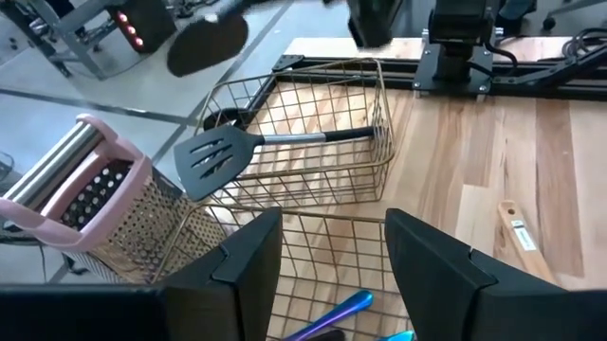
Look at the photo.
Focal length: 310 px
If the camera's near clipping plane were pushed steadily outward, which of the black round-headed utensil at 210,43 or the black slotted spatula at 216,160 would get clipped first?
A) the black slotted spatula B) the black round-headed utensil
B) the black round-headed utensil
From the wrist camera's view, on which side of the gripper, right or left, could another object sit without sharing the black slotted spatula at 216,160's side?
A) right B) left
A) right
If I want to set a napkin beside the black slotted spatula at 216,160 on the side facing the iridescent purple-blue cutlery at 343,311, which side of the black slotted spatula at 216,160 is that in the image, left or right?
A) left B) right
B) right
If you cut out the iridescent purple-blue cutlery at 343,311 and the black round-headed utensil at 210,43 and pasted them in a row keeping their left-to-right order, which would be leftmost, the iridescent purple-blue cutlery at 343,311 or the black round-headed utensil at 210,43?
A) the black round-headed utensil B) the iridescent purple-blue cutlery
A) the black round-headed utensil
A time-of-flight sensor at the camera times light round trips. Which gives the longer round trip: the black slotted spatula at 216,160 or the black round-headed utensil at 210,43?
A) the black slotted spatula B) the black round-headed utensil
A) the black slotted spatula
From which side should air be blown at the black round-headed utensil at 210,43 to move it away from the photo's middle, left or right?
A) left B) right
B) right
